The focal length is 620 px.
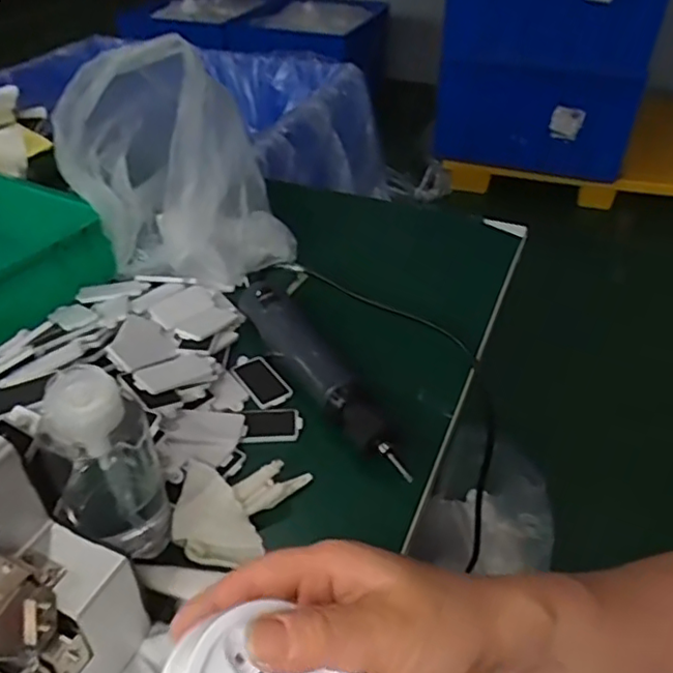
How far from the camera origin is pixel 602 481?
111.8 cm

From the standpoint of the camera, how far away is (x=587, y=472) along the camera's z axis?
3.661ft

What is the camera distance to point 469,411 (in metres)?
1.08

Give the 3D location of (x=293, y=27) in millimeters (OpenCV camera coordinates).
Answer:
(-171, -1230, 2485)

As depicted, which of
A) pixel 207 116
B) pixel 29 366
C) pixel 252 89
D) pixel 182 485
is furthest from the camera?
pixel 252 89

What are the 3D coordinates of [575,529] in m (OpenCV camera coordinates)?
(0.461, 0.373, 1.206)

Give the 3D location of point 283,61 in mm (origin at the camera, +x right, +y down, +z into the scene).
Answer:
(-110, -566, 1287)

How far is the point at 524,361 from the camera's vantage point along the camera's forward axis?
3.338 ft

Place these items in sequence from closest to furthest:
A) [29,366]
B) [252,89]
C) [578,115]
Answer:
[29,366], [252,89], [578,115]

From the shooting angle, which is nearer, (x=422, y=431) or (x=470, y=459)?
(x=422, y=431)

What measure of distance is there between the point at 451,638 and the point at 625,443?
917mm

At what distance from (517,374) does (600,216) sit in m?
1.51

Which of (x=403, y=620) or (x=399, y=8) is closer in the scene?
(x=403, y=620)

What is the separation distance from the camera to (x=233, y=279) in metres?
0.66

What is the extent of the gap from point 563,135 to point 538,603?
2185 millimetres

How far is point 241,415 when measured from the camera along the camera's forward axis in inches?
20.13

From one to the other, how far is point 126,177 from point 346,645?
53.0 cm

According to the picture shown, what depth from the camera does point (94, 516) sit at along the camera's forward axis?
0.41 metres

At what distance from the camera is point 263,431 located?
0.51 m

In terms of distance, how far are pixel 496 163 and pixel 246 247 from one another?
1.85m

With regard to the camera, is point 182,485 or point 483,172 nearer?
point 182,485

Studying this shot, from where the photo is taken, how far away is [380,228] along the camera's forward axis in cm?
85.1

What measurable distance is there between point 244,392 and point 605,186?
2.03 meters
